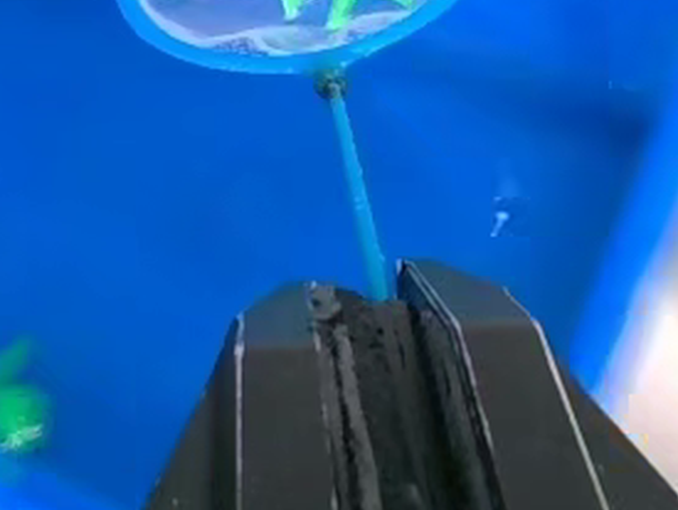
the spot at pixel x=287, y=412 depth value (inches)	2.6
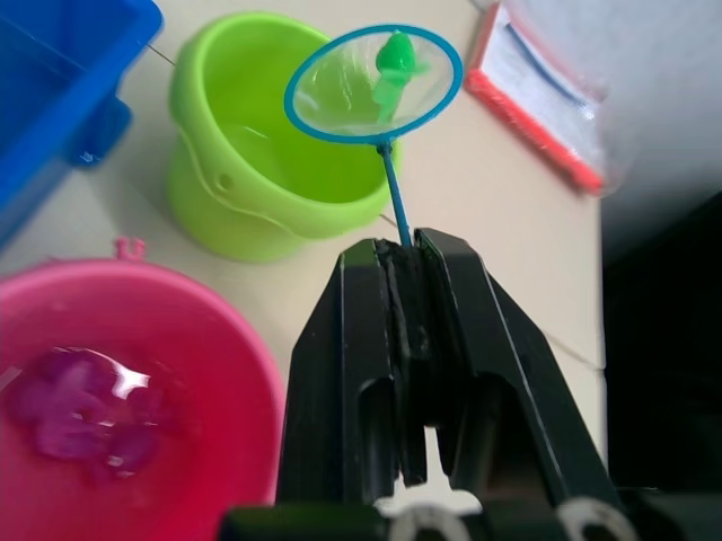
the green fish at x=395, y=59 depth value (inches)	7.0
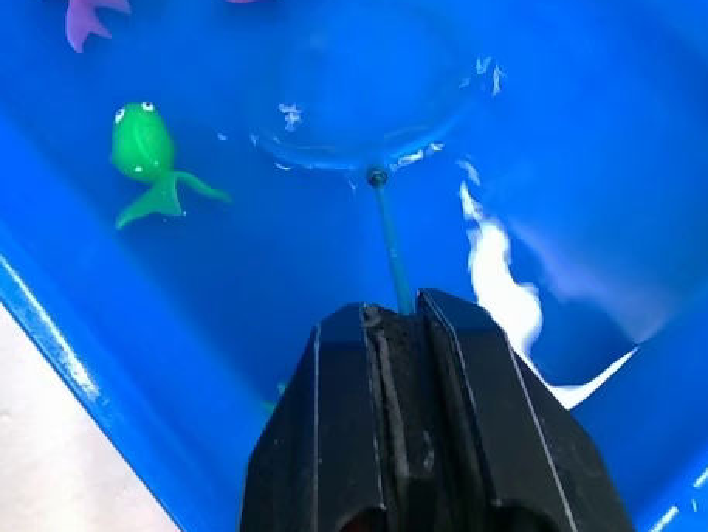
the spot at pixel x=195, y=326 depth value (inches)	5.8
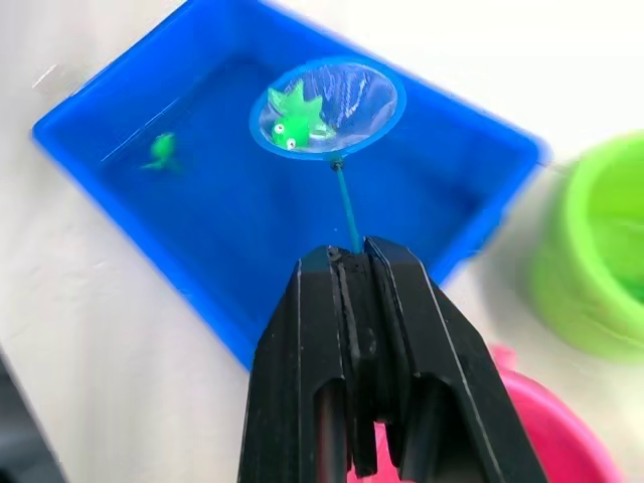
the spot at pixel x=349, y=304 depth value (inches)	2.7
